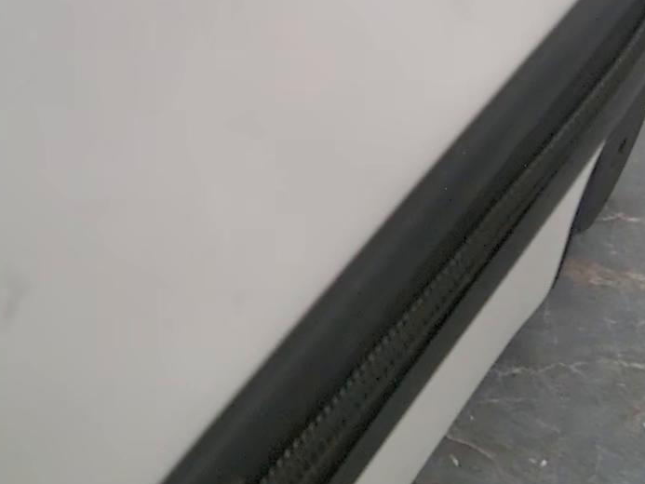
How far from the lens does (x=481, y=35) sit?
0.10 metres

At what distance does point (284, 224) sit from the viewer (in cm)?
7.4

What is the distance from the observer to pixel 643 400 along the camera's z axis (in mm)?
220

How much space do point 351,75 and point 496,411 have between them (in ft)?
0.57

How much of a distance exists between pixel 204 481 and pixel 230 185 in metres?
0.03

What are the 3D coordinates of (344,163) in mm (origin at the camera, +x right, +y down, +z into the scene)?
(2, -8, 80)

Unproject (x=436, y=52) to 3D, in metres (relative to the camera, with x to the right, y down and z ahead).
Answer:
(0.015, -0.023, 0.090)

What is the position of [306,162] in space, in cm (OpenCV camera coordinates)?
(-0.2, -0.8, 7.6)

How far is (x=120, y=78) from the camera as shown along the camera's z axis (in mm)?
59

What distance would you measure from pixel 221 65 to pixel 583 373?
0.20 meters

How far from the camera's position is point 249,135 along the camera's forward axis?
0.227ft

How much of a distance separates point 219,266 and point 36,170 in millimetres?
21

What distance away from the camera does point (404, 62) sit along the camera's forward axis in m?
0.09

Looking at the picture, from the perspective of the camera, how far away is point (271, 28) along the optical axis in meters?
0.07

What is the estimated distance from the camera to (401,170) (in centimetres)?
8.8

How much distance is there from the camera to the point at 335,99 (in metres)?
0.08
